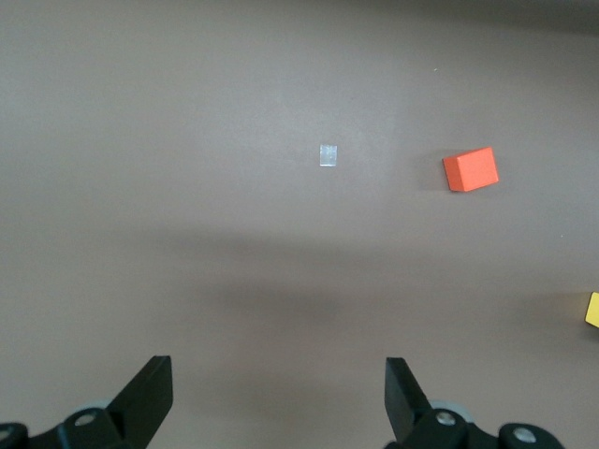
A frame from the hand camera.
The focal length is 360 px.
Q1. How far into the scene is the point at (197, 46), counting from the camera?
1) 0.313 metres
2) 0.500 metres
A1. 2

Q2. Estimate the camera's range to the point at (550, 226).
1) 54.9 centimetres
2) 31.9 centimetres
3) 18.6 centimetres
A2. 1

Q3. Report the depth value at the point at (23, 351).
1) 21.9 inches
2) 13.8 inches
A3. 1

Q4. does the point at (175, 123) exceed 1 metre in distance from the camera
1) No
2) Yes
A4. 1

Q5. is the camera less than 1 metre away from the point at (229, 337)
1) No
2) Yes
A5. 2

